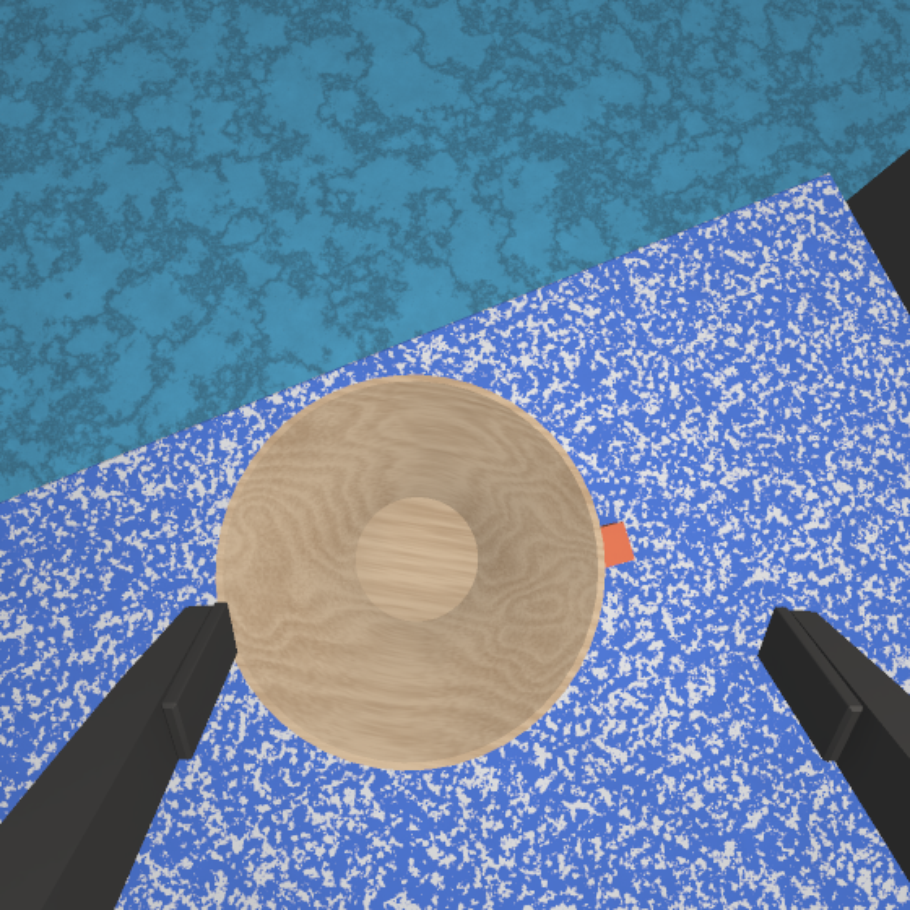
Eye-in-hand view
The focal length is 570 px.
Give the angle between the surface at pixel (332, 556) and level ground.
51°

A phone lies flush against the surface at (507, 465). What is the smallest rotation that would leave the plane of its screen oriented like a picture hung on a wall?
37°

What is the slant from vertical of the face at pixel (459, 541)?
90°

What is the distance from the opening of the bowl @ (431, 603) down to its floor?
9.7 cm

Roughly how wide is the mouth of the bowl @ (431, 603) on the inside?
24.8 cm

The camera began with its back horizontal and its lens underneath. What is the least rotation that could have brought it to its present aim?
9°

